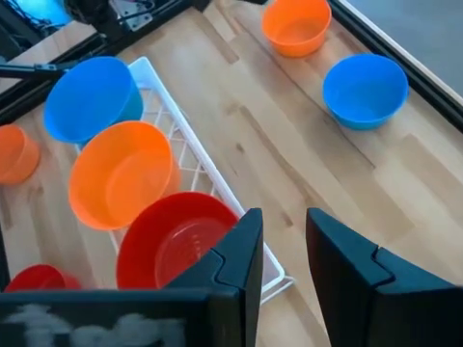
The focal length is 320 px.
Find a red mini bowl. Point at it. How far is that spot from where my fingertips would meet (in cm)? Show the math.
Where the fingertips would meet: at (291, 225), depth ≈ 10.9 cm
Red mini bowl: at (181, 226), depth ≈ 31.5 cm
Forward = object depth - fingertip depth = 31.5 - 10.9 = 20.6 cm
Right of the fingertips ≈ -9.0 cm
Down from the fingertips ≈ 3.6 cm
Distance = √(forward² + right² + down²) = √(20.6² + (-9.0)² + 3.6²) = 22.8 cm
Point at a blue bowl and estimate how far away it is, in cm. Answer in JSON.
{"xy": [366, 81], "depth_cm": 49.4}
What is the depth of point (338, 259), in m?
0.077
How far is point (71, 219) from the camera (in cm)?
54.3
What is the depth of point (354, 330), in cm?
7.0
